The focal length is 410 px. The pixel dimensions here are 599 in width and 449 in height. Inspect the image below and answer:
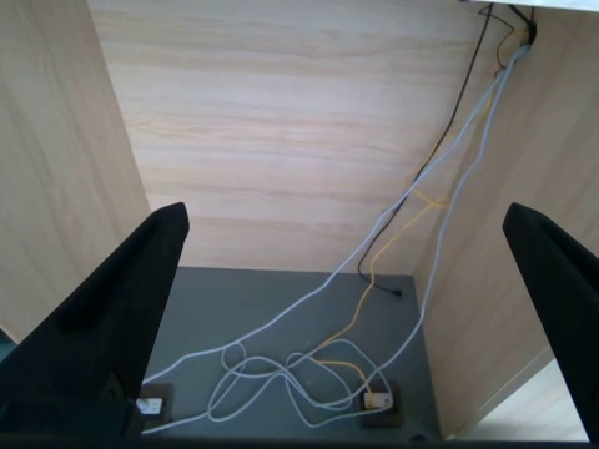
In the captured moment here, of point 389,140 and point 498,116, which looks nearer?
point 498,116

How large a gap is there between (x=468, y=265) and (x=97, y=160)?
0.743 m

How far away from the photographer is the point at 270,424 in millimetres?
973

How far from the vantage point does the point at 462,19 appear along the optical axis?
0.720 meters

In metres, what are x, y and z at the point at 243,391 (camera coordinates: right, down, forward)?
(-0.129, 0.396, 1.012)

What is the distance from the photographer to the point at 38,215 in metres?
0.617

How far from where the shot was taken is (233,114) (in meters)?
0.866

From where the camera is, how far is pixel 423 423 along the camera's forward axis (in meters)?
0.980

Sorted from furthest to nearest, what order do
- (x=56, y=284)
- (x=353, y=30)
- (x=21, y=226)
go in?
(x=353, y=30) → (x=56, y=284) → (x=21, y=226)

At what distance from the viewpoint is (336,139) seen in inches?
35.33

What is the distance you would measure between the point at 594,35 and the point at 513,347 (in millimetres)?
483

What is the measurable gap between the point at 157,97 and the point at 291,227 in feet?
1.430

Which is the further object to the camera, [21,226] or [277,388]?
[277,388]

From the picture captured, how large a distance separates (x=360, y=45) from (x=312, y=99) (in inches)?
5.27

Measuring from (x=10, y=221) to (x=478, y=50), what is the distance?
0.769 m

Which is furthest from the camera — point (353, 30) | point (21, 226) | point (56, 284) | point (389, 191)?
point (389, 191)

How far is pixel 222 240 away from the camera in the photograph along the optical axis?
3.722 feet

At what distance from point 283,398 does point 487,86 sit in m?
0.801

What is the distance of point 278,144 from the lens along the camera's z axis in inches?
35.97

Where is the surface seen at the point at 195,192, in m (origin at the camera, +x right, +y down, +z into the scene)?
(-0.242, -0.072, 1.019)

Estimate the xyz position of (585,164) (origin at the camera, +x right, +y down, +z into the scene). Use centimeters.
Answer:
(38.6, -8.1, 56.1)

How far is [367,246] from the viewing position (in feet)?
3.718

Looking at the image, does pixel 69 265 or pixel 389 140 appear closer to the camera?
pixel 69 265
